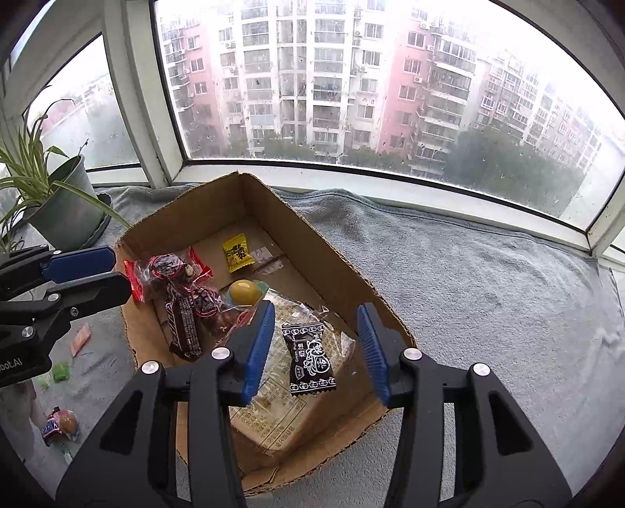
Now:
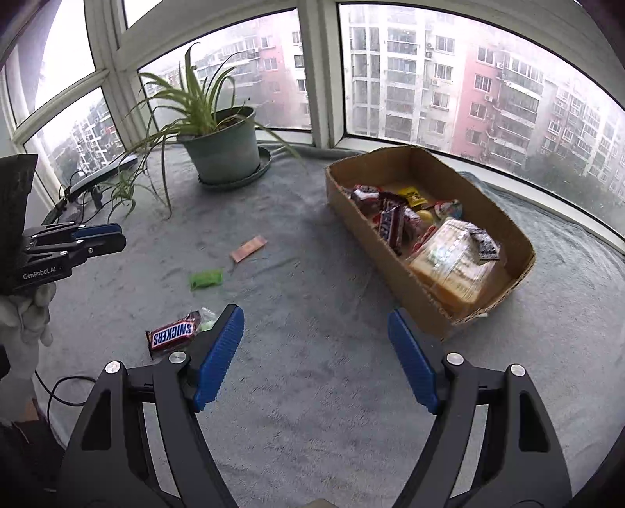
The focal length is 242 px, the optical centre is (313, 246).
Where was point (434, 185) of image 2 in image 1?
[274, 227]
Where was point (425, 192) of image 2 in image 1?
[264, 238]
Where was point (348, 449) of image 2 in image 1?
out of view
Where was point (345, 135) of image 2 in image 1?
[185, 163]
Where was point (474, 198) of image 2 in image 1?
[320, 254]
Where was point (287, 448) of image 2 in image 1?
out of view
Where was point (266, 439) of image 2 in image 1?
out of view
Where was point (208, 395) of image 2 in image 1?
on the gripper
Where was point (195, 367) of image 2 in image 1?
on the gripper
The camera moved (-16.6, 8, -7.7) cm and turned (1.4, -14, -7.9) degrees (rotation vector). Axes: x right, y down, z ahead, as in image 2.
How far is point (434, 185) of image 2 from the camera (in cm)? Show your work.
In image 1: (274, 227)
Lens distortion: too large to triangulate
Estimated depth ≈ 33.3 cm
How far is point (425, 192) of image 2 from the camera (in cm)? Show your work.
In image 1: (264, 238)
Lens distortion: too large to triangulate
Estimated depth ≈ 34.9 cm
